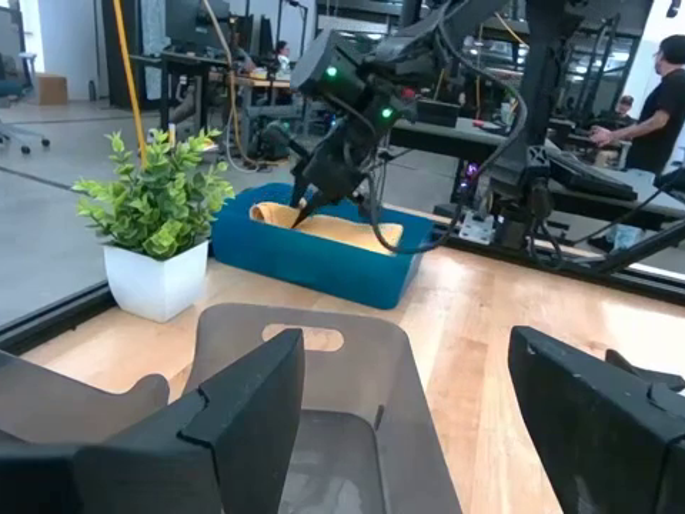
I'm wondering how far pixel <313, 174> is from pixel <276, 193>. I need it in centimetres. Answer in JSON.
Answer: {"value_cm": 17.2}
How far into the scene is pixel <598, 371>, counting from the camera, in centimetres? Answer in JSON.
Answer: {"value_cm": 7.6}
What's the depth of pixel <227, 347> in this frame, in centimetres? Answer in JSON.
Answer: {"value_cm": 32.5}
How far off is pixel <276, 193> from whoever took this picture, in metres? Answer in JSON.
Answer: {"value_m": 0.688}
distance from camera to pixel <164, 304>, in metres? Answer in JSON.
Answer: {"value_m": 0.425}
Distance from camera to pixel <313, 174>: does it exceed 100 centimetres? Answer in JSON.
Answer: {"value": false}
